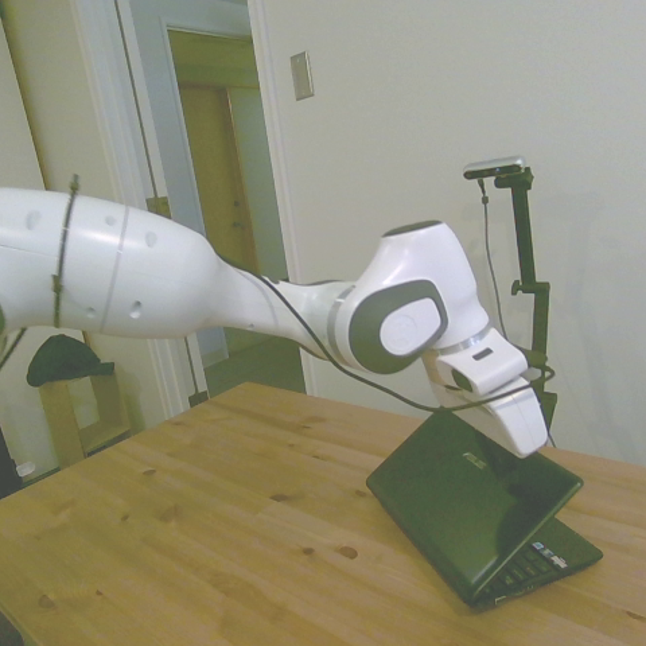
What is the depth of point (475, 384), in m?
0.537
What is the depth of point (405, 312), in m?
0.518
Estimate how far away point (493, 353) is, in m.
0.560
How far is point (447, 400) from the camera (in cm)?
69.2
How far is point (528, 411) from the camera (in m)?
0.538
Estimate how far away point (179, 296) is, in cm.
42.8
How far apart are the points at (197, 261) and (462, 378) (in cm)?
29.9
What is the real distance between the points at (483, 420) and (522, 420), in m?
0.069
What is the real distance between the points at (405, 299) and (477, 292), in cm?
10.4
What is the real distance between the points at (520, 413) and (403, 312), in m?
0.160
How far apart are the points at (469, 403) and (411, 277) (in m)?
0.181
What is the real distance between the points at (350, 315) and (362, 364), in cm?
5.0
